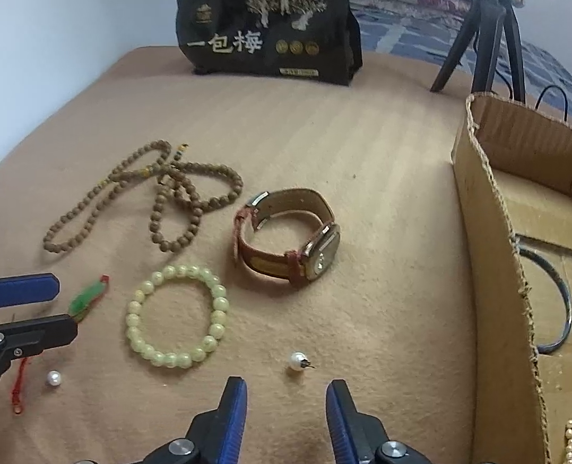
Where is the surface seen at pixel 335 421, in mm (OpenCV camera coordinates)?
(16, 60, 91)

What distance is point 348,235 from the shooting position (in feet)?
0.629

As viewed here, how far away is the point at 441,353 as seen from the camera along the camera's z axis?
0.137m

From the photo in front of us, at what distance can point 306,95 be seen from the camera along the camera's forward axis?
333 mm

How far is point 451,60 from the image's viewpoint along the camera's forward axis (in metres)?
0.309

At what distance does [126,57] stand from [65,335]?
60.6cm

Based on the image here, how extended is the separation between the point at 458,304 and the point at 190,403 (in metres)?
0.146

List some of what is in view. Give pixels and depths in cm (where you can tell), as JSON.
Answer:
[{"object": "dark bangle", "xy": [568, 304]}, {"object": "pearl stud", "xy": [296, 361], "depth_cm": 13.6}, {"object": "cardboard box", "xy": [495, 260], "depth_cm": 12.1}]

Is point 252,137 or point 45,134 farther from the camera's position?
point 45,134

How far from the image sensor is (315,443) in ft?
0.378

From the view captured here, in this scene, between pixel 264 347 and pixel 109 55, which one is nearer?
pixel 264 347

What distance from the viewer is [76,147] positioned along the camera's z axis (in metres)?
0.321

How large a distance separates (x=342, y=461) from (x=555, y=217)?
236mm

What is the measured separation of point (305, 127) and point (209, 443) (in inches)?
10.27

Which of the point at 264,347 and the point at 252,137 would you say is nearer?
the point at 264,347

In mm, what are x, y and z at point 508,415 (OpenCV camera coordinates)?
(78, 58, 80)

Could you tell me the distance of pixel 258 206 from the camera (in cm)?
19.0

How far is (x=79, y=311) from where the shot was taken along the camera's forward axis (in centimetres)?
16.8
